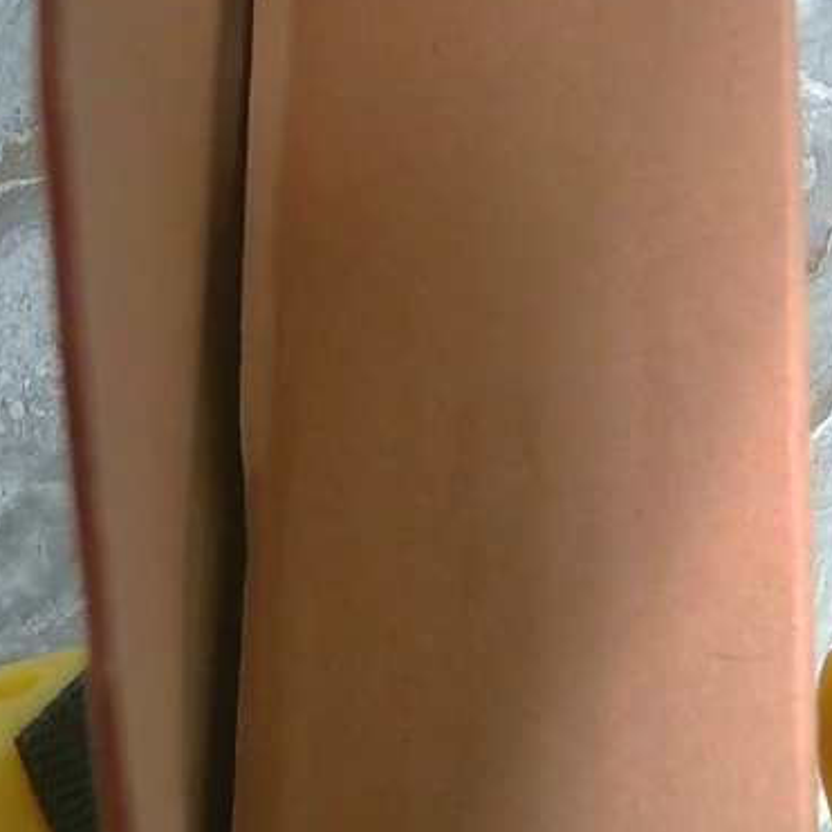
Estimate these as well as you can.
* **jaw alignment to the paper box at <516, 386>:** right by 0.3 cm, up by 4.2 cm
